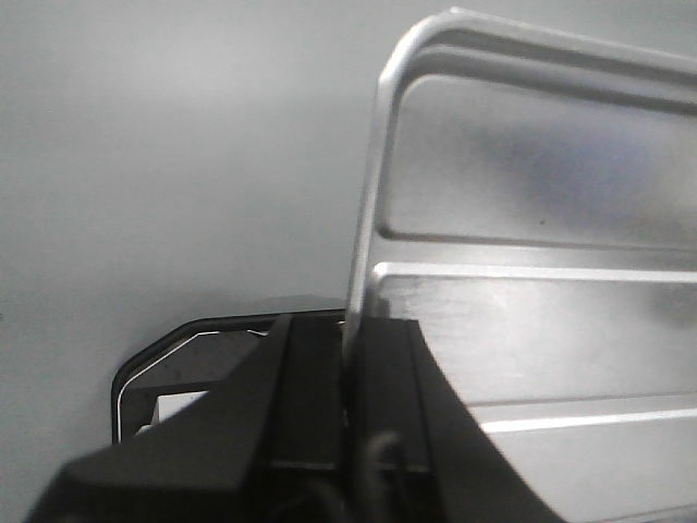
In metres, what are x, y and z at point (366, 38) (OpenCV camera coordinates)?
(0.063, -0.413, 1.121)

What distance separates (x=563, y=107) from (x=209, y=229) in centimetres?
80.1

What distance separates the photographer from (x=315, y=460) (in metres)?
0.086

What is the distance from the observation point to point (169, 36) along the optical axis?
90.3 centimetres

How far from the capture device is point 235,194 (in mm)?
930

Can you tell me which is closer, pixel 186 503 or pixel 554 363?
pixel 186 503

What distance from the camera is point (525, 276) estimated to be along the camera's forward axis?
183 mm

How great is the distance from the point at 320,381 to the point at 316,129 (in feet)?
3.174

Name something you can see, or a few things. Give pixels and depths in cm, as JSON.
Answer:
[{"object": "tray", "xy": [523, 328], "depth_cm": 17.8}]

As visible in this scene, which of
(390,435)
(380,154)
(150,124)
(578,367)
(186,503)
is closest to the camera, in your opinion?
(186,503)

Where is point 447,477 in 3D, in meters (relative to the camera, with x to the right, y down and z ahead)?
(0.016, 0.034, 0.076)

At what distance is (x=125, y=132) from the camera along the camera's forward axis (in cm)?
87.5

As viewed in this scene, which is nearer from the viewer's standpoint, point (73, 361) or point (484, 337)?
point (484, 337)

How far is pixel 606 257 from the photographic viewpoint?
0.635 ft

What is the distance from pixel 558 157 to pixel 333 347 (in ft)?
0.357

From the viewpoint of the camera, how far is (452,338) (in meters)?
0.168

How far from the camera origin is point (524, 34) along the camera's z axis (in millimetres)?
147

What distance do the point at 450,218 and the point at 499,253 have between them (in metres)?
0.024
